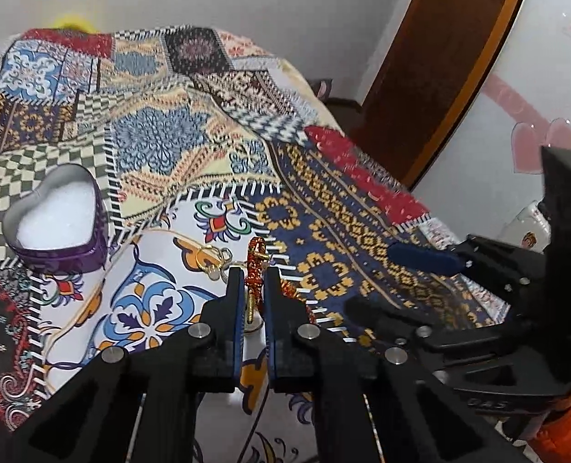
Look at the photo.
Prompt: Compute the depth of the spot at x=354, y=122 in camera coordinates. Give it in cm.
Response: 202.7 centimeters.

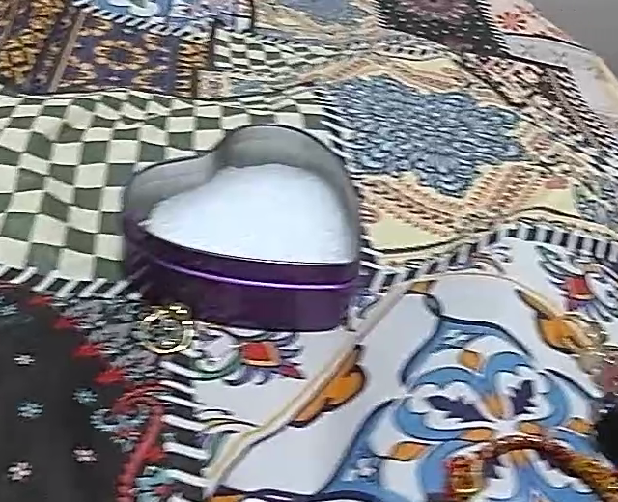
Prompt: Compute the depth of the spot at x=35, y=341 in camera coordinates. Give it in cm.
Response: 19.7 centimeters.

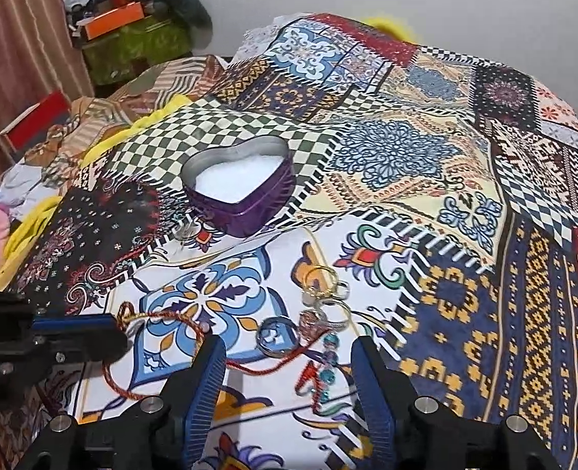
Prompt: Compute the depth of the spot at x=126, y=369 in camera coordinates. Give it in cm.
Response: 13.5 centimeters.

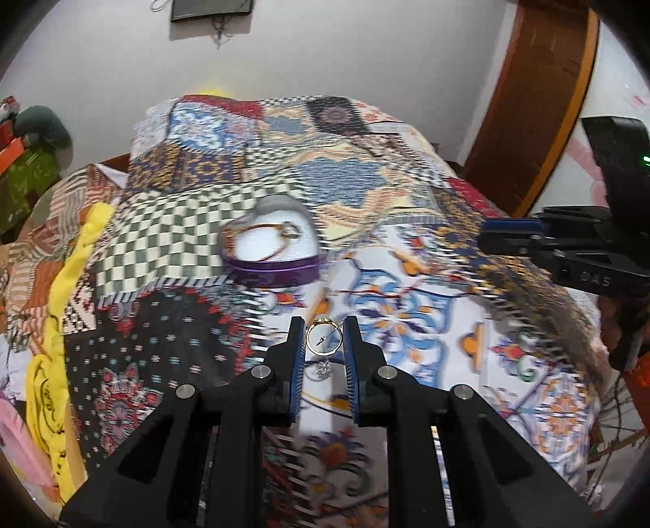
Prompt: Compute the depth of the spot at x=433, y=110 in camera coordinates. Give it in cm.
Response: 150.7 centimeters.

